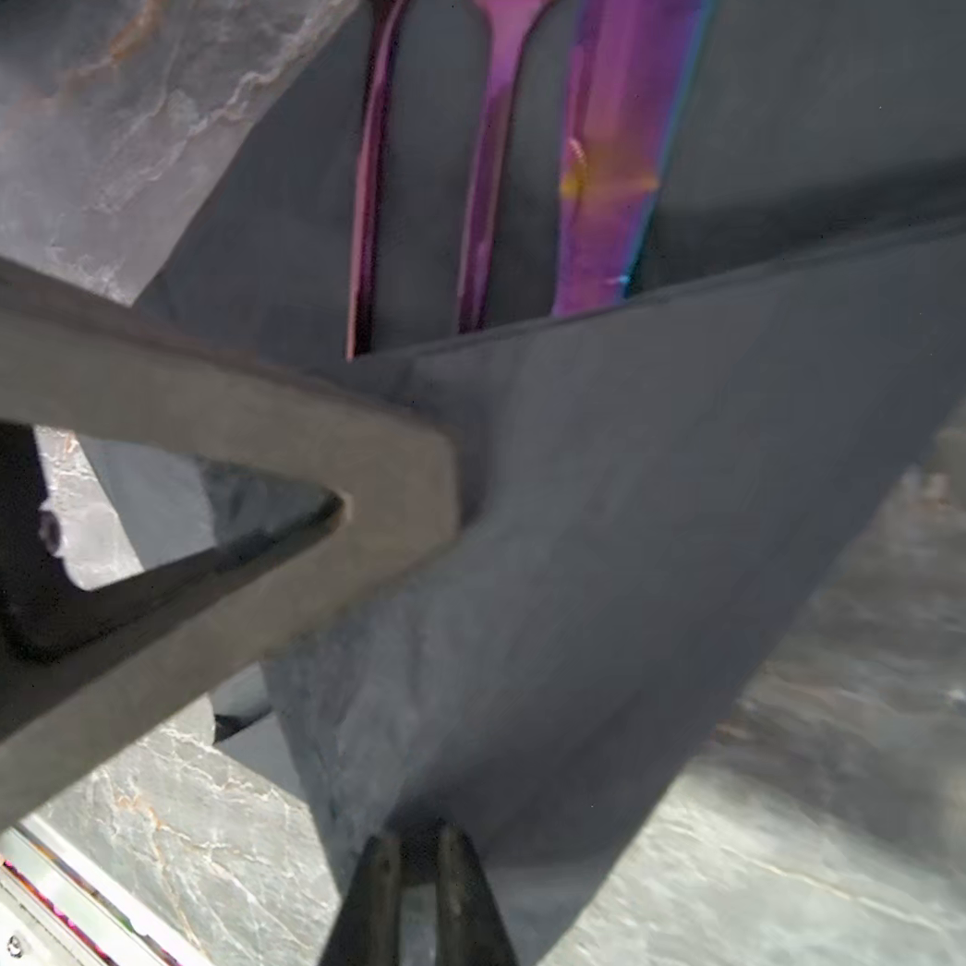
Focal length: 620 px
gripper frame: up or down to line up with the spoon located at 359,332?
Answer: up
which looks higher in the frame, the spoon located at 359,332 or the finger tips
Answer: the spoon located at 359,332
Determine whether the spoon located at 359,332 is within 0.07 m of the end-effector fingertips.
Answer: no
